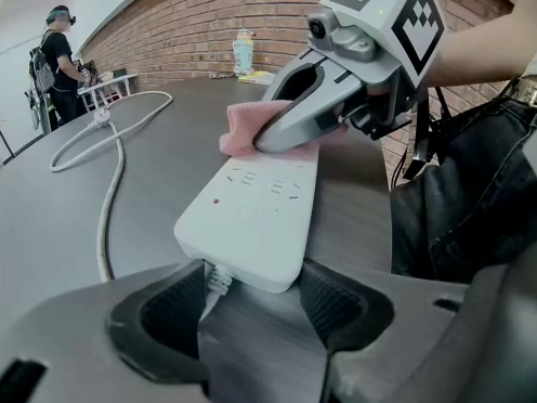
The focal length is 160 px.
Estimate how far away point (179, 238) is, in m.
0.095
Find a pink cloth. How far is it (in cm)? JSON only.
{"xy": [247, 118], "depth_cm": 13.0}
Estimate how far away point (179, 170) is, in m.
0.187
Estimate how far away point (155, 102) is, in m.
0.409
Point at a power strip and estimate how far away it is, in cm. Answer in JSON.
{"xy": [247, 222], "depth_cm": 10.5}
